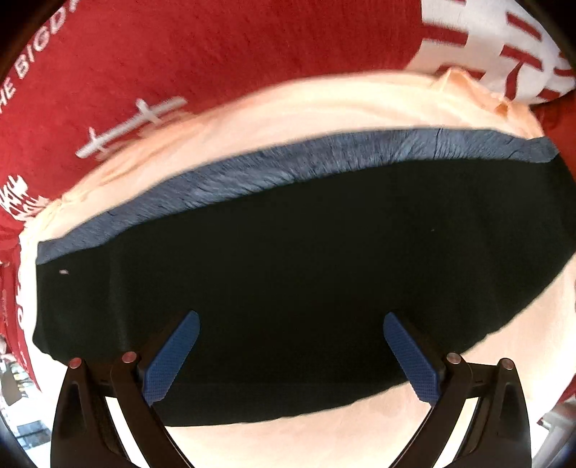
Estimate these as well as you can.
Q1. Tell me the distance between the peach cloth at (306, 104) and point (346, 120). [m]
A1. 0.038 m

Q2. Point (346, 120): how much farther than point (264, 314) (m)?
A2. 0.025 m

Q3. If you measured straight from point (133, 228) to point (262, 84) with a ruler, what would you get (m)?
A3. 0.173 m

Q4. From this vantage point, how far off is the peach cloth at (306, 104) (m)?
A4. 0.165 m

Q5. Range to point (363, 112) (m)?
A5. 0.156 m

